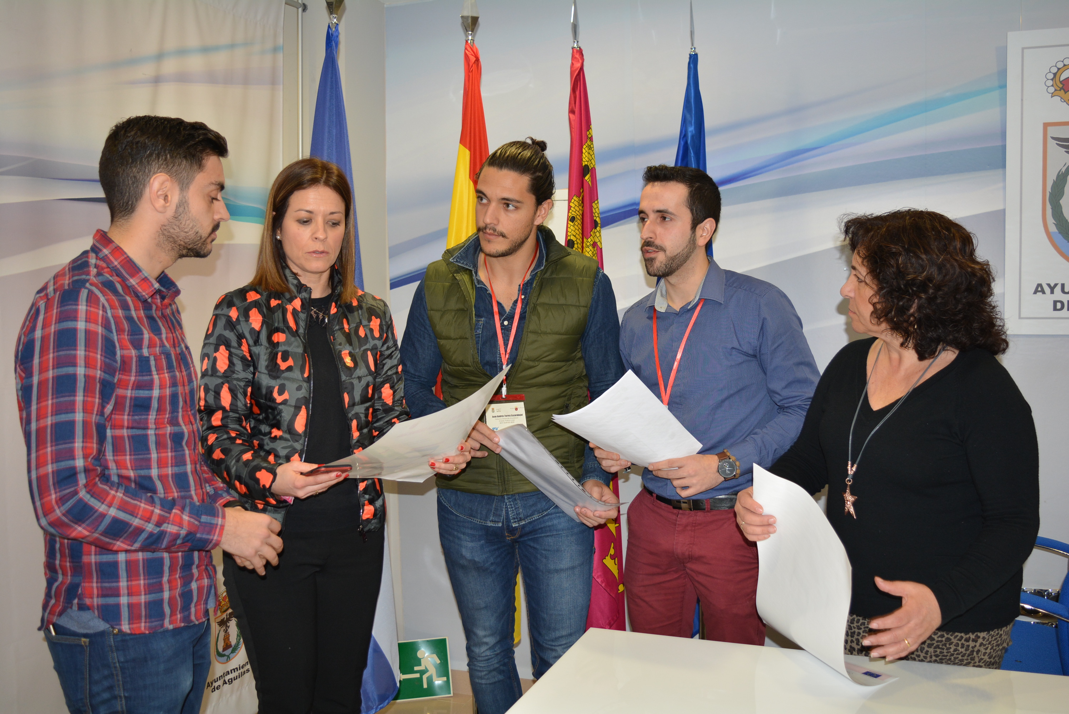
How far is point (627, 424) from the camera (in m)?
2.040
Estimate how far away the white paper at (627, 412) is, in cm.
207.0
